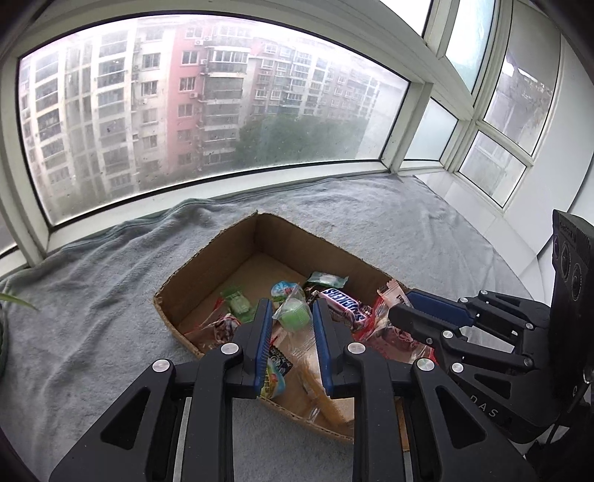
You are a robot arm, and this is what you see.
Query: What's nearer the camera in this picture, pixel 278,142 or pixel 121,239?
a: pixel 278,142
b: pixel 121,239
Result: b
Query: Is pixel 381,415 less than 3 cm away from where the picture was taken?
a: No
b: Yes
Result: a
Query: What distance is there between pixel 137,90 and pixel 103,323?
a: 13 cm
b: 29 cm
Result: b
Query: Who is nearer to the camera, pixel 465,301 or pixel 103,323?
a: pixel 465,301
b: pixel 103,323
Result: a
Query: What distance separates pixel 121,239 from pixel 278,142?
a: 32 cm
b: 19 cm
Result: a
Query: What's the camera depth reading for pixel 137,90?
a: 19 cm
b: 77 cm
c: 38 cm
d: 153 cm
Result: a
